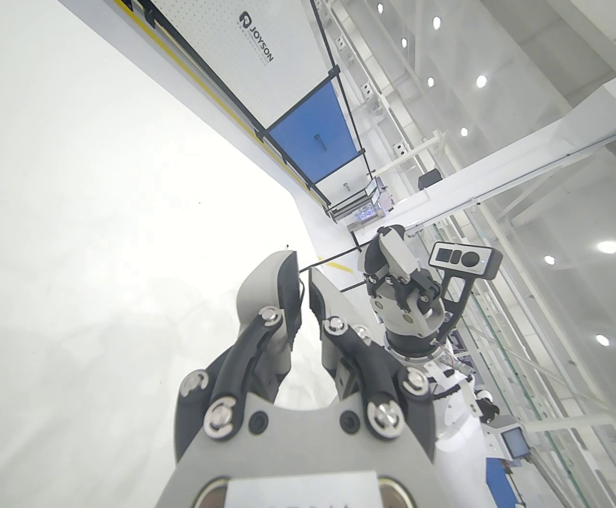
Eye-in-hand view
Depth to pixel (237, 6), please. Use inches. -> 54.1 inches.
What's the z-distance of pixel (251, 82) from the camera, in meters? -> 1.770 meters.
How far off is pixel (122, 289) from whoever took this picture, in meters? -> 0.184 meters.
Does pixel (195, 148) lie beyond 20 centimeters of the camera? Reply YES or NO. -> YES.
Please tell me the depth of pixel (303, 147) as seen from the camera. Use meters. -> 2.483 meters.
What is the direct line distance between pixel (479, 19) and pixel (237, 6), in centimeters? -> 312.2 centimeters.
